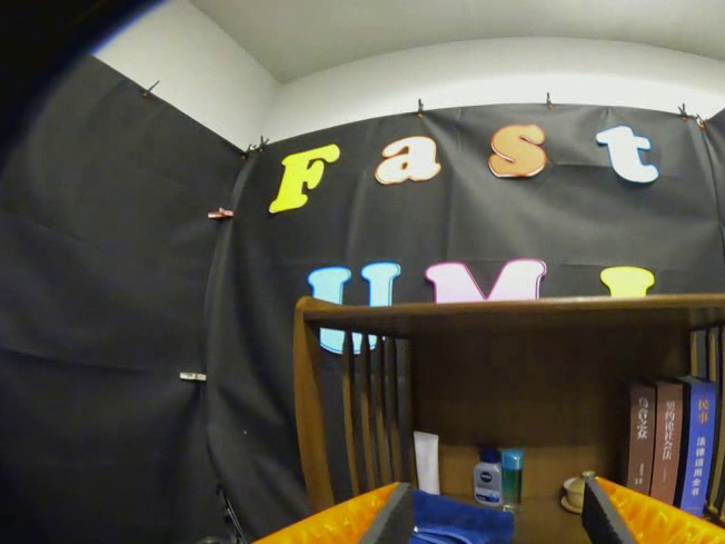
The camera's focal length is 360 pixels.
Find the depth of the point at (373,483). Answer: Around 45.7 centimetres.
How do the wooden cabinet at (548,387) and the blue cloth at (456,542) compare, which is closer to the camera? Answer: The blue cloth is closer to the camera.
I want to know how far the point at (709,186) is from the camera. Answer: The camera is 87.6 centimetres from the point at (709,186).
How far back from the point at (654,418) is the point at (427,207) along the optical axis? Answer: 98.9 centimetres, approximately.
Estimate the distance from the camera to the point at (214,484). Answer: 110.4 centimetres, roughly.
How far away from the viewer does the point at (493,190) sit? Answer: About 124.8 centimetres.
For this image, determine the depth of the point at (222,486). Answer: It's 112.2 centimetres away.
